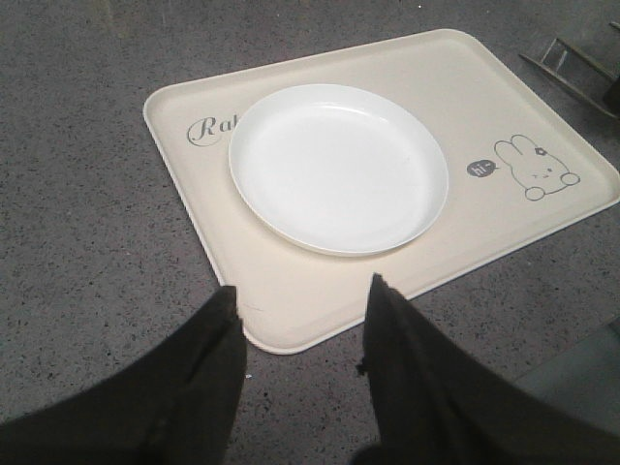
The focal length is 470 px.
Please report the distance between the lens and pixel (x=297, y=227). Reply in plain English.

From the lens, pixel (x=297, y=227) is about 36.3 cm away.

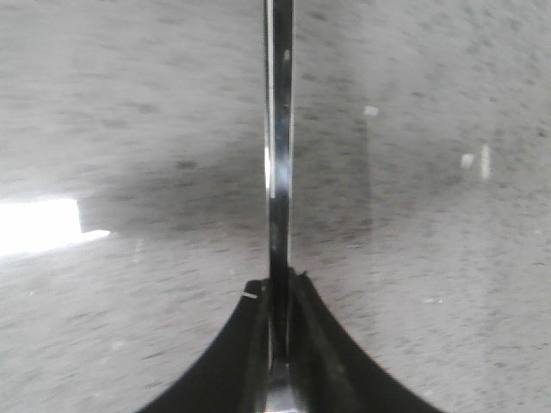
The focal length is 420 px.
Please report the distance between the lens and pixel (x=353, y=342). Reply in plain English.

From the lens, pixel (x=353, y=342) is about 8.1 cm away.

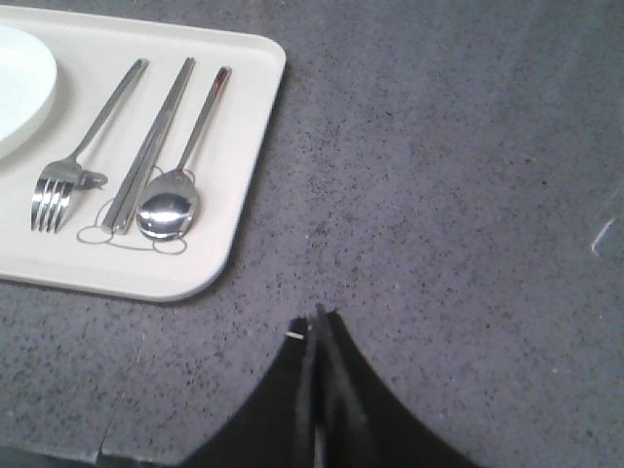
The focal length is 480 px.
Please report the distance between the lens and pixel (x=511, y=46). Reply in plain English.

From the lens, pixel (x=511, y=46) is about 46.1 cm away.

